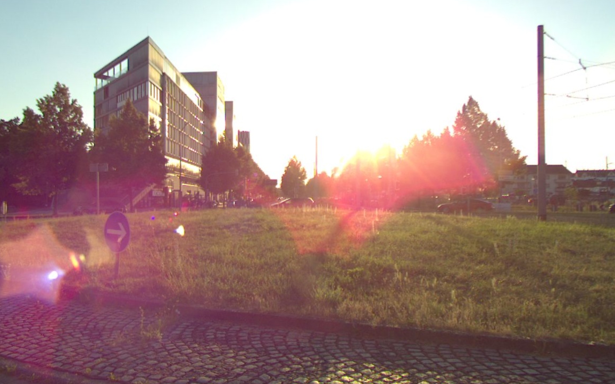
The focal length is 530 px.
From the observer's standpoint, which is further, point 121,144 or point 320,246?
point 121,144

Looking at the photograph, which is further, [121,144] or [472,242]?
[121,144]

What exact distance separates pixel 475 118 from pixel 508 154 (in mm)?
6366

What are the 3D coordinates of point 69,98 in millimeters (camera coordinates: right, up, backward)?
(-24974, 9640, -52697)

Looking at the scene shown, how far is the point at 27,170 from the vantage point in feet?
161

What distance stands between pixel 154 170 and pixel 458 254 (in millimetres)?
51905

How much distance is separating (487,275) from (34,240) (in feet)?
38.0

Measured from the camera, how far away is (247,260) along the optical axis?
28.0ft

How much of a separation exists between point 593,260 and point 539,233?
4364mm

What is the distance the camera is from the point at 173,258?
30.1 ft

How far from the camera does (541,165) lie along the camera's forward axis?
25366 millimetres

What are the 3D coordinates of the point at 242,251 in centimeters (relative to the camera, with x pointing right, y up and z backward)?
(-125, -110, -1007)

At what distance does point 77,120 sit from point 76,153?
4835mm

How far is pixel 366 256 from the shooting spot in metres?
9.00

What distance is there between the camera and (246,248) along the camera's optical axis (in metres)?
10.8

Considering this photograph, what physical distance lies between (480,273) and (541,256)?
2709 millimetres

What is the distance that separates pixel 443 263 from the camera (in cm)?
892

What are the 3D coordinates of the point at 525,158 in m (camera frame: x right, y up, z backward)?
(27.93, 4.34, -75.05)

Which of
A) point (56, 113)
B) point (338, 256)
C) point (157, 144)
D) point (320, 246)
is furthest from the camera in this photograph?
point (157, 144)

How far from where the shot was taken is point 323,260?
8799 millimetres

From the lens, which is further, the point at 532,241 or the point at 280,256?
the point at 532,241

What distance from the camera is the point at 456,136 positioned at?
256 ft

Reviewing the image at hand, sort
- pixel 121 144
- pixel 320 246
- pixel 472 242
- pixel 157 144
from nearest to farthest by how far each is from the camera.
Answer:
pixel 320 246 → pixel 472 242 → pixel 121 144 → pixel 157 144
